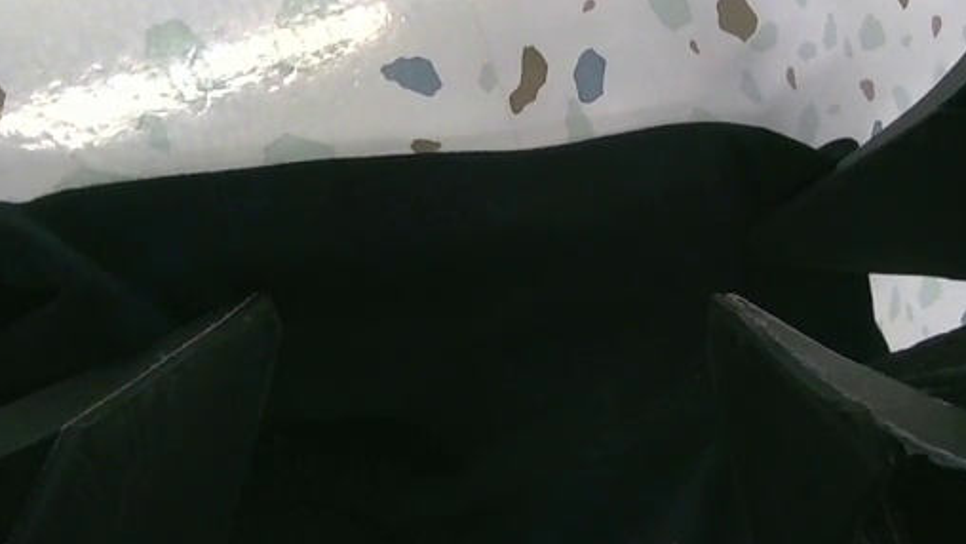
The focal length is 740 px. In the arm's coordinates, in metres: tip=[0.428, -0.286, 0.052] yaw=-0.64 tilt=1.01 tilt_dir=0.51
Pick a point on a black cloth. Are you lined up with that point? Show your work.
Black cloth: at (480, 238)
Where the gripper would land, going straight down: (425, 296)
Offset right in the picture ≈ 0.013 m
Offset up in the picture ≈ 0.014 m
Picture right, in the arm's axes = (cos(yaw), sin(yaw)) = (cos(-0.64), sin(-0.64)) = (0.802, -0.597)
Picture up, in the arm's axes = (-sin(yaw), cos(yaw)) = (0.597, 0.802)
Move = offset right × picture right + offset up × picture up = 0.013 × (0.802, -0.597) + 0.014 × (0.597, 0.802) = (0.019, 0.003) m
Goal = tip + move = (0.428, -0.286) + (0.019, 0.003) = (0.447, -0.283) m
Length of the move = √(0.019² + 0.003²) = 0.019 m
Lined up (within 0.02 m)? 0.019 < 0.02, so yes
